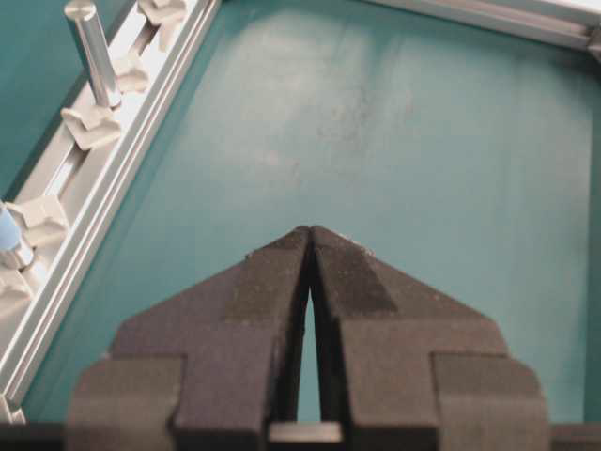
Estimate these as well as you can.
Depth comparison between the peg at 95,57 and the spot at 164,157: which is farther? Answer in JSON.
Answer:
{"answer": "spot at 164,157"}
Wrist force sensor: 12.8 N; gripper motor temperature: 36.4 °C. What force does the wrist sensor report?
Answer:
12.8 N
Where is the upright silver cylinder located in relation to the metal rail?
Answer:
The upright silver cylinder is on the metal rail at the left.
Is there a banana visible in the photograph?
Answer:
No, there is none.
Checking: how far is the peg at 95,57 from the spot at 248,321 in centimetres? Roughly is fine. Answer in JSON.
Answer:
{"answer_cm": 19}
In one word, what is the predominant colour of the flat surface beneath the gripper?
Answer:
Teal
